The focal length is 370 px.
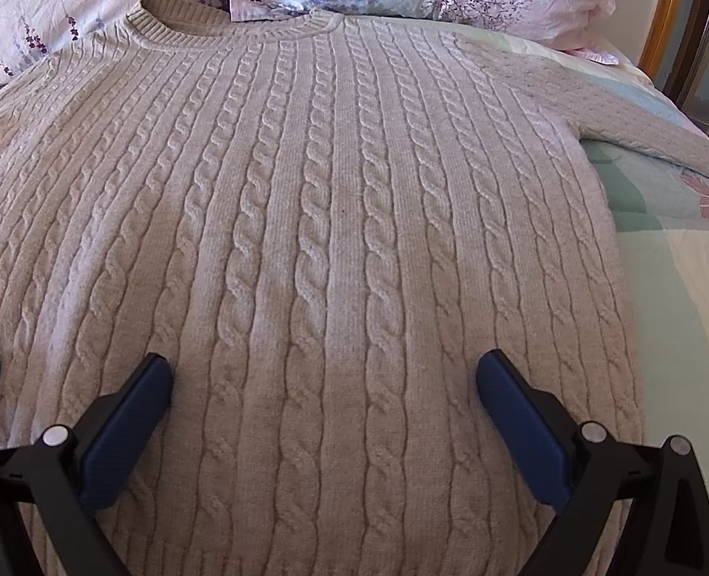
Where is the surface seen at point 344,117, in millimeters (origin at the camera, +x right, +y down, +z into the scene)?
(-4, -94, 188)

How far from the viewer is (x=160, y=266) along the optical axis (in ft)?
0.415

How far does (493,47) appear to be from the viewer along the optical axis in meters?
0.271

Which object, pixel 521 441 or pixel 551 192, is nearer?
pixel 521 441

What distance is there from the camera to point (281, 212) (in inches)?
5.66

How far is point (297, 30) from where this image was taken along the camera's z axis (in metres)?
0.271

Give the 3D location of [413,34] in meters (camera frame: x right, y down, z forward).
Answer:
(0.058, -0.225, 0.269)

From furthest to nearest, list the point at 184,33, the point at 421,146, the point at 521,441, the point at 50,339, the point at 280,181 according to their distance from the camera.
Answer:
the point at 184,33, the point at 421,146, the point at 280,181, the point at 50,339, the point at 521,441

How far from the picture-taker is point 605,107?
246 mm

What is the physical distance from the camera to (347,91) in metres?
0.205

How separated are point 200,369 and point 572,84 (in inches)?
14.38

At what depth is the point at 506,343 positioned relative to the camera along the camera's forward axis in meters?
0.121

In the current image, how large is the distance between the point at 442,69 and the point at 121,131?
0.227 meters

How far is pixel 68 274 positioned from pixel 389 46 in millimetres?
280

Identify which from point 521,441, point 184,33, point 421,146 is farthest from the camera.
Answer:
point 184,33

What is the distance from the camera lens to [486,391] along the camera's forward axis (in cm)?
10.6

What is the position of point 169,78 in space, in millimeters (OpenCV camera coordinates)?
(-138, -157, 217)

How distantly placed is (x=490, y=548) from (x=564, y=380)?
0.063m

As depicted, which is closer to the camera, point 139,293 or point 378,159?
point 139,293

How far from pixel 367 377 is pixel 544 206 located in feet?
0.387

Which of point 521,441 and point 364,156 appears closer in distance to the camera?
point 521,441

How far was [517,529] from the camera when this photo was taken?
8.7 centimetres

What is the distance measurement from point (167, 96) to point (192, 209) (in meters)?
0.130
